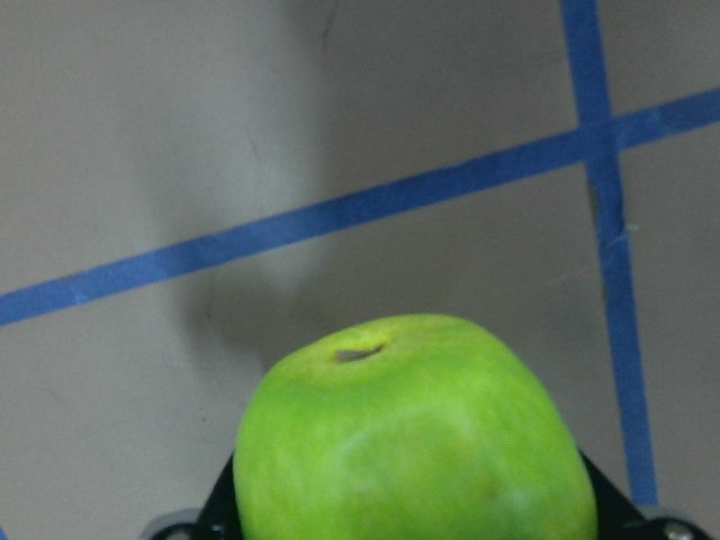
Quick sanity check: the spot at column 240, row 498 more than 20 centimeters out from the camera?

No.

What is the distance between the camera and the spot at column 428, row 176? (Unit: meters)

Its depth is about 0.160 meters.

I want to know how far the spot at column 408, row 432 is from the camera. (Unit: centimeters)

The spot at column 408, row 432 sits about 12.2 centimeters away.

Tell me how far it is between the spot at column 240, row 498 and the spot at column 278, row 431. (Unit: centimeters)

About 1.8 centimeters.

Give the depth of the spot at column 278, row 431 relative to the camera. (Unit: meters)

About 0.130 meters.

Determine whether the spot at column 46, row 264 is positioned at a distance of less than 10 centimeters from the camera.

No.

